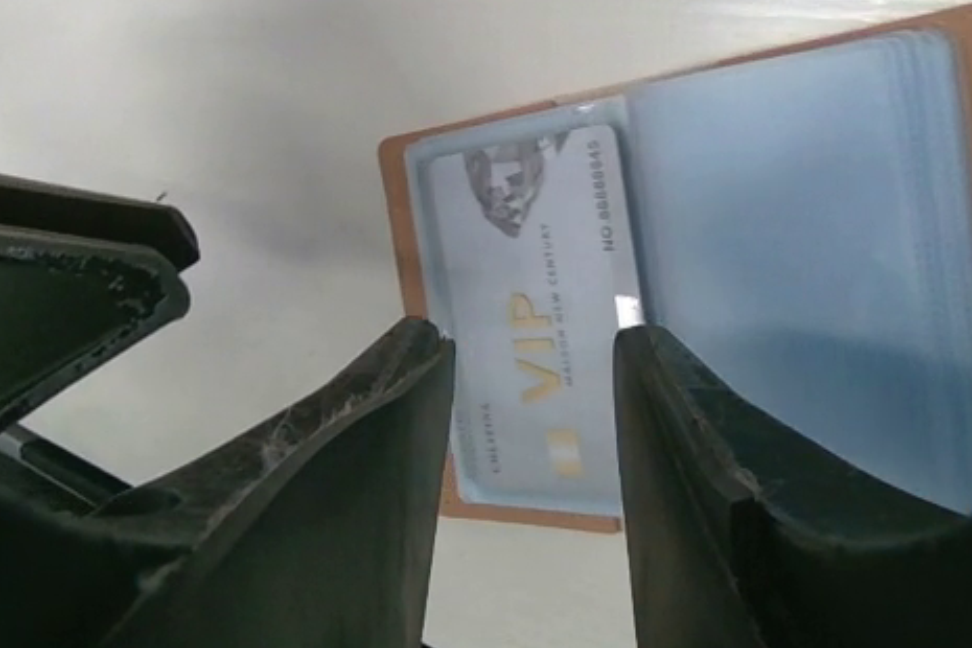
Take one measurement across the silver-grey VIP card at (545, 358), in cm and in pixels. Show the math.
True span ≈ 9.2 cm
Edges: (520, 140), (563, 509)
Apparent span = √((563 - 520)² + (509 - 140)²) = 371 px
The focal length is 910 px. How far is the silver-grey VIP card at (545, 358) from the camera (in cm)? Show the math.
Distance = focal length × true span / apparent span = 910 × 9.2 / 371 = 22.6 cm
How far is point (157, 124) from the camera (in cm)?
31.8
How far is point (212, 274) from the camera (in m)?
0.310
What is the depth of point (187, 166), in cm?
31.1
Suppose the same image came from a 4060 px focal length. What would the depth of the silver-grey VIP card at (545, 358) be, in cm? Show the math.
Distance = focal length × true span / apparent span = 4060 × 9.2 / 371 = 100.7 cm
